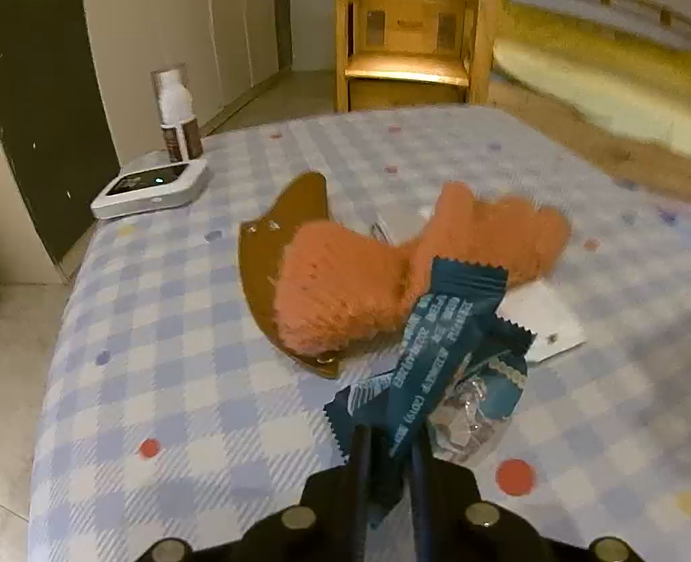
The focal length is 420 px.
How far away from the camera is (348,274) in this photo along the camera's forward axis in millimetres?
167

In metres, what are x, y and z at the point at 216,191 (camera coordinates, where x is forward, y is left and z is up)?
(0.308, 0.100, 0.070)

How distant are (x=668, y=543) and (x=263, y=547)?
145 millimetres

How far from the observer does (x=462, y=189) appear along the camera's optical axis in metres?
0.237

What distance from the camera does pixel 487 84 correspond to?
1.183m

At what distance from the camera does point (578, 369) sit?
163 mm

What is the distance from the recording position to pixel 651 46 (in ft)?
6.015

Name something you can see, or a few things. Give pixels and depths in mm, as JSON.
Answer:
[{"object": "brown sheath", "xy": [274, 240], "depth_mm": 229}, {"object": "white card", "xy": [545, 321], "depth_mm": 185}, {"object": "dark blue wrapper", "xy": [443, 348], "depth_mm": 101}, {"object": "orange glove", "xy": [389, 273], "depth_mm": 166}]

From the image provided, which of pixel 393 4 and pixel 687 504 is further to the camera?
pixel 393 4

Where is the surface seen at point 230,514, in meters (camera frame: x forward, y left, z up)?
(0.125, 0.042, -0.079)

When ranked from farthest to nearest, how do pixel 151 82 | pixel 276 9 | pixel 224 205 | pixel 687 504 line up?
pixel 276 9 > pixel 151 82 > pixel 224 205 > pixel 687 504

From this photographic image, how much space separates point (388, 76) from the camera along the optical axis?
49.70 inches

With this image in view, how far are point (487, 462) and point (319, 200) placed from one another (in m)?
0.175

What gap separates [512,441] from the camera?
0.139 m

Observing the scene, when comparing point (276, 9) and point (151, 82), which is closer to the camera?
point (151, 82)

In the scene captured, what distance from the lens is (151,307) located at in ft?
0.698

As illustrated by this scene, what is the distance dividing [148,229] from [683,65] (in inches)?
114.05

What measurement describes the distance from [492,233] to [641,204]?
0.210m
